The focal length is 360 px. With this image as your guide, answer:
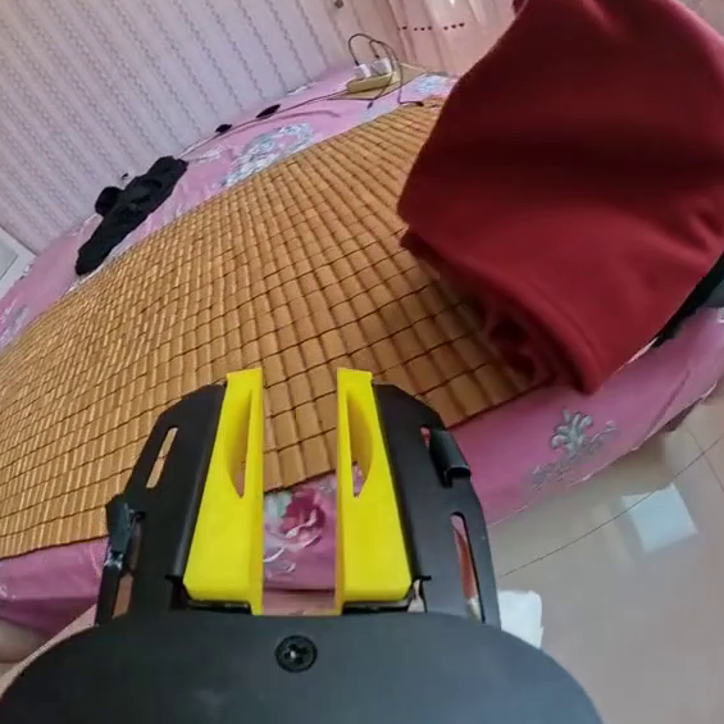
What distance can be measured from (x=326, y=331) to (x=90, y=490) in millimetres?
402

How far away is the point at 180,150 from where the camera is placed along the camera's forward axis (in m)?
1.68

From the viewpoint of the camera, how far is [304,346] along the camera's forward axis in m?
0.43

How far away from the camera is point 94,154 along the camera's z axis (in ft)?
4.82

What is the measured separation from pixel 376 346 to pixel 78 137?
221.8 centimetres

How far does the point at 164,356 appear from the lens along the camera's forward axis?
0.51m

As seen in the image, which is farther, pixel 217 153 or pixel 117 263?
pixel 217 153

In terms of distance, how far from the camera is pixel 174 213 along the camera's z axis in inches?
37.83

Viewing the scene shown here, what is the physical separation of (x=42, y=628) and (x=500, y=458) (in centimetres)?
86.9

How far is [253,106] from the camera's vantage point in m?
1.65

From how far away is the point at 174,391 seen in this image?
455 millimetres

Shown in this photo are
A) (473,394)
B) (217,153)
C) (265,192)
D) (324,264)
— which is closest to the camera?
(473,394)

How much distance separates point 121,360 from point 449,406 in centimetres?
57.6

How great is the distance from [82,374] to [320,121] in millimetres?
1054

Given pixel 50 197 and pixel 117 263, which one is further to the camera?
pixel 50 197

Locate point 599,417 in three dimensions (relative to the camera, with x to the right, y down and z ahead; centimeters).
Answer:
(22.8, 5.0, 30.5)

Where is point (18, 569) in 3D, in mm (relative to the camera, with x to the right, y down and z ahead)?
(-537, 341, 339)

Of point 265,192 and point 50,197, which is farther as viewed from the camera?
point 50,197

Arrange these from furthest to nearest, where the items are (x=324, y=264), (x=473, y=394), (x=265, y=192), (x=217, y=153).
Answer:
(x=217, y=153), (x=265, y=192), (x=324, y=264), (x=473, y=394)

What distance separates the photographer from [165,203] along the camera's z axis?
1.08 meters

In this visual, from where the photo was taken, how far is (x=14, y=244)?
1.50m

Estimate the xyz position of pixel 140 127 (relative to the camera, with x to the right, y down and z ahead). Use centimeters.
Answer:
(-116.9, -133.3, 149.2)

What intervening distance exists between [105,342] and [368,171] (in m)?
0.66
